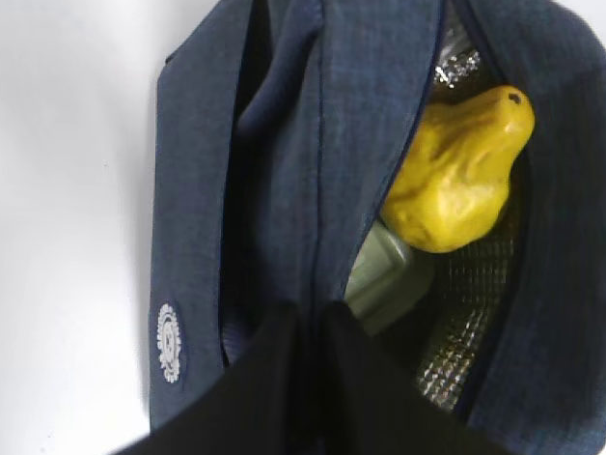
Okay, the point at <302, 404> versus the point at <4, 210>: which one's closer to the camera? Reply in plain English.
The point at <302, 404> is nearer.
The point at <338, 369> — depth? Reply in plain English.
The camera is 8.6 cm from the point at <338, 369>.
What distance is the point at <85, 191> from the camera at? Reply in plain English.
It's about 31.1 cm away.
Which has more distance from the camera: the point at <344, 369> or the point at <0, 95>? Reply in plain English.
The point at <0, 95> is more distant.
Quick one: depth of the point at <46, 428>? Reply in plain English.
The depth is 29.7 cm.
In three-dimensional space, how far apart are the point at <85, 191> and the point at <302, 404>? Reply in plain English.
Somewhere around 25.5 cm.
